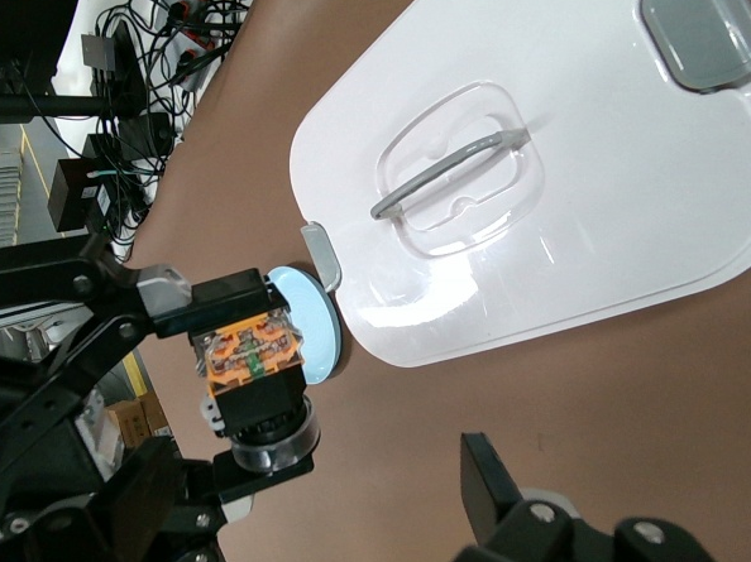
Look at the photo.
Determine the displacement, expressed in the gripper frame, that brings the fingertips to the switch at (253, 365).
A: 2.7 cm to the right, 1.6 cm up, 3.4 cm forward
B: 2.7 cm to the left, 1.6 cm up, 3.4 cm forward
B
